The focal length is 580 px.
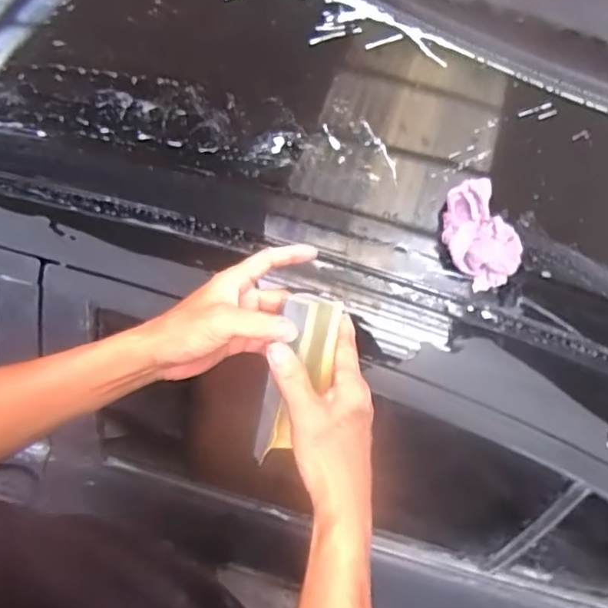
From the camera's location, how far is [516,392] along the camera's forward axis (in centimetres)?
64.8

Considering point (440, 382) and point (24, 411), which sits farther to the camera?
point (440, 382)

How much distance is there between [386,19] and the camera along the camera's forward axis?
792 mm

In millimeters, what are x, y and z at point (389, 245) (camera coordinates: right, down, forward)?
(98, -67, 667)

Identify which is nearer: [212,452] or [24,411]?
[24,411]

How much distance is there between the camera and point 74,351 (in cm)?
47.4

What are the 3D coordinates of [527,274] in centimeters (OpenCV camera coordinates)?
(25.3, -3.3, 66.0)

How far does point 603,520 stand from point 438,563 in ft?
0.78

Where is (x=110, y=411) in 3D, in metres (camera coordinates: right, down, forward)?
(-0.394, 0.218, 1.189)

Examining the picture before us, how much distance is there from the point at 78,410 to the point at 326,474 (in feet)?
0.70

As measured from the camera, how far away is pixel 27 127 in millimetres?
730

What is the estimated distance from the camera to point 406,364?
65.5 centimetres

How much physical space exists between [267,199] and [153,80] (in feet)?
0.75

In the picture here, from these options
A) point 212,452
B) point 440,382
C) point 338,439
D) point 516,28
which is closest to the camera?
point 338,439

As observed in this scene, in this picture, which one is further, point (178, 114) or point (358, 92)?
point (358, 92)

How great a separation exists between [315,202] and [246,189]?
8.4cm

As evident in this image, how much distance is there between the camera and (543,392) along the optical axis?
64.6cm

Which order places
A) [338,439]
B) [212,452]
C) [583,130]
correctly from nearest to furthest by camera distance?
[338,439] → [583,130] → [212,452]

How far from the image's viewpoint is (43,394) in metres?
0.47

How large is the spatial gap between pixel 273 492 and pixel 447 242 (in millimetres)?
691

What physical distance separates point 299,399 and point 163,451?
80.8cm

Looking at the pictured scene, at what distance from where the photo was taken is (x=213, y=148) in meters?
0.71

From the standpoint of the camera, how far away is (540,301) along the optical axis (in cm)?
65.2
